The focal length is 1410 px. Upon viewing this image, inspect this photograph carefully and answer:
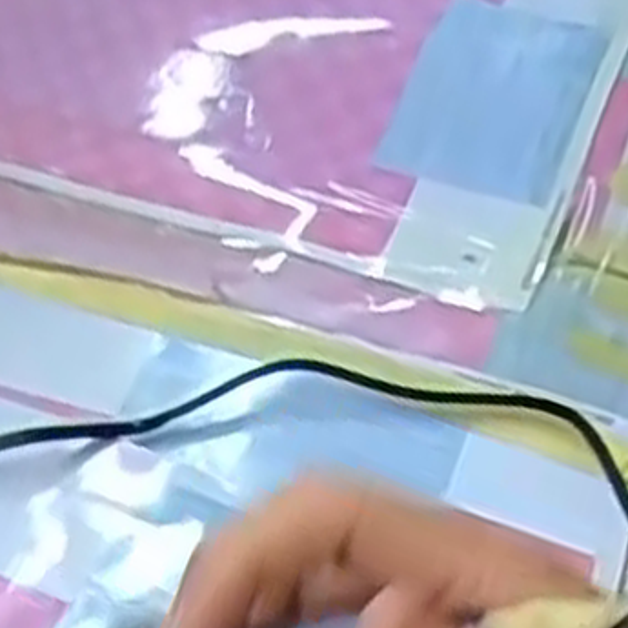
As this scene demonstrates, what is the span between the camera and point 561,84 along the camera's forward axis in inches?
22.05

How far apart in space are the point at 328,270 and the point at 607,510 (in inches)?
5.34

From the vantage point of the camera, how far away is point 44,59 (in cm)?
58.3

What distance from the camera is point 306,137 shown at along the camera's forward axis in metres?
0.547

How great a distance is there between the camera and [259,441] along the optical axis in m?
0.441

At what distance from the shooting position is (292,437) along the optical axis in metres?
0.443

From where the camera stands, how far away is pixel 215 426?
443 mm

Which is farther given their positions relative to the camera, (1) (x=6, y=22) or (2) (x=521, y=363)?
(1) (x=6, y=22)

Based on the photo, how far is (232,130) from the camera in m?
0.555

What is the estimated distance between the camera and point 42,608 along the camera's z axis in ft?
1.316

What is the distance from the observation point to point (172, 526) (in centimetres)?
41.7

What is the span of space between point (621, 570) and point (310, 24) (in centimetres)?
26.1

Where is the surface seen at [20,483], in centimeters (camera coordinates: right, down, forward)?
(-9.0, 5.2, 43.0)

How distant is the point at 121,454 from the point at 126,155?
0.511 feet

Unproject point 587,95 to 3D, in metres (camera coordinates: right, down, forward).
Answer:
(0.104, -0.084, 0.539)

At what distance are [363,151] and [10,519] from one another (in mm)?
205

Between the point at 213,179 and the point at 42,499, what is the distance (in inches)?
6.76

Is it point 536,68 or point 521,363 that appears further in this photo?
point 536,68

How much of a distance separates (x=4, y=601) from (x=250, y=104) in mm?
234

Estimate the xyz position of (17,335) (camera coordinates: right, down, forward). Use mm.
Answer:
(-101, 7, 476)
